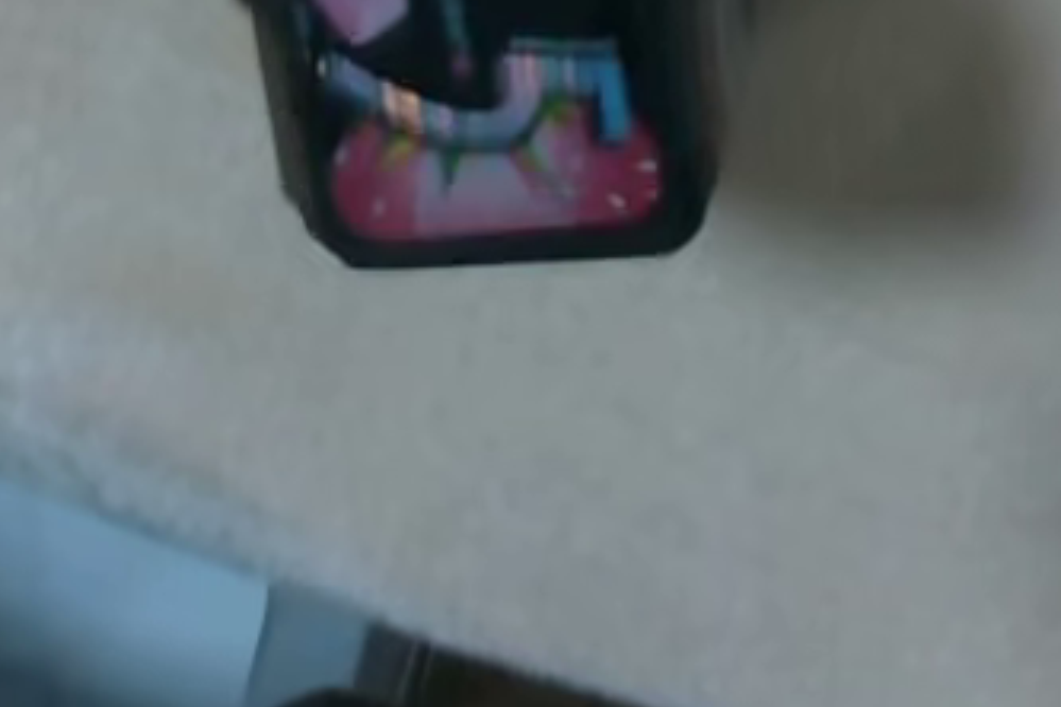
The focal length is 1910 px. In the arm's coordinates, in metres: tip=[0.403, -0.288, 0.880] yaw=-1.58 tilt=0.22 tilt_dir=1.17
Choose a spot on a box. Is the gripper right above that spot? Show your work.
Box: at (498, 52)
Spot straight below the gripper: (691, 227)
Gap right in the image ~ -0.019 m
Gap up in the image ~ 0.017 m
Image right, in the arm's axes = (cos(yaw), sin(yaw)) = (cos(-1.58), sin(-1.58)) = (-0.009, -1.000)
Image up, in the arm's axes = (-sin(yaw), cos(yaw)) = (1.000, -0.009)
Move = gap right * image right + gap up * image up = -0.019 * (-0.009, -1.000) + 0.017 * (1.000, -0.009) = (0.017, 0.019) m
Target = tip + move = (0.403, -0.288) + (0.017, 0.019) = (0.420, -0.269) m
Length of the move = sqrt(0.017**2 + 0.019**2) = 0.025 m
Lined up (within 0.02 m)? 0.025 >= 0.02, so no
